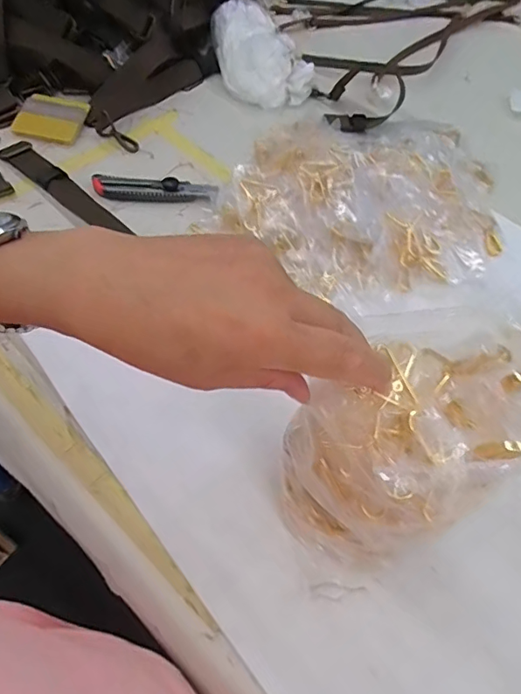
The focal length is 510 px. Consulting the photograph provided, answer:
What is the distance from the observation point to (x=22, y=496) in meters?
1.105

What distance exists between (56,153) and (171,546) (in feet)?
1.762

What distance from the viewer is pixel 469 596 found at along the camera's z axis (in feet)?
1.334

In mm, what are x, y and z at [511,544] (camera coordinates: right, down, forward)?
(217, 170, 442)

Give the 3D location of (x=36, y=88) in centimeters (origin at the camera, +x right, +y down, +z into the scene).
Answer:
(-32.8, -37.8, 72.8)

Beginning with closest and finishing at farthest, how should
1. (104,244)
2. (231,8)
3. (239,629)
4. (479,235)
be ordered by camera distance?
(104,244) → (239,629) → (479,235) → (231,8)

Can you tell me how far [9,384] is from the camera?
1.573ft

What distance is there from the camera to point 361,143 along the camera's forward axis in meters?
0.727

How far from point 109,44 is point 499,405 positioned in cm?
76.8

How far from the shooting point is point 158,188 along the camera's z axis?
24.91 inches

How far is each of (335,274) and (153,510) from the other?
1.046 feet

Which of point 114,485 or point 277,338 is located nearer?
point 277,338

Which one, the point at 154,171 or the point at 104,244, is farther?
the point at 154,171

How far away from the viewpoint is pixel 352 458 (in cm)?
30.1

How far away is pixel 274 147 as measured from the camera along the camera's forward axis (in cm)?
70.6

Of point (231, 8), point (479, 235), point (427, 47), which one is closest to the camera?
point (479, 235)

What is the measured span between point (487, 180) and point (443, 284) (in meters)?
0.226

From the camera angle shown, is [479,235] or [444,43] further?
[444,43]

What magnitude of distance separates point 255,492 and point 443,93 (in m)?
0.747

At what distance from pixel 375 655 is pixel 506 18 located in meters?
1.127

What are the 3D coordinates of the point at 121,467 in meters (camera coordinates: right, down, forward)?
(-0.128, 0.110, 0.464)

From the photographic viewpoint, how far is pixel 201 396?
49.6 cm

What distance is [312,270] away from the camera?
22.30 inches
